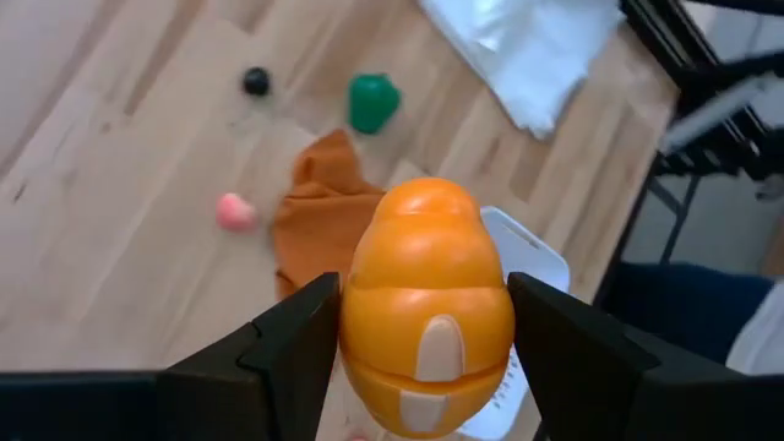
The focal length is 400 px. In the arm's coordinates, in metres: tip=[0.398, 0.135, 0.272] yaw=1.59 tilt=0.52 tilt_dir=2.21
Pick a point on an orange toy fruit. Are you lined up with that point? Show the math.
Orange toy fruit: at (425, 312)
Going straight down, the gripper lands at: (431, 293)
Offset right in the picture ≈ -0.014 m
Offset up in the picture ≈ 0.001 m
Picture right, in the arm's axes = (cos(yaw), sin(yaw)) = (cos(1.59), sin(1.59)) = (-0.019, 1.000)
Picture up, in the arm's axes = (-sin(yaw), cos(yaw)) = (-1.000, -0.019)
Move = offset right · picture right + offset up · picture up = -0.014 · (-0.019, 1.000) + 0.001 · (-1.000, -0.019) = (-0.001, -0.014) m
Goal = tip + move = (0.398, 0.135) + (-0.001, -0.014) = (0.397, 0.121) m
Distance to move = √((-0.001)² + (-0.014)²) = 0.014 m
Lined up (within 0.02 m)? 0.014 < 0.02, so yes
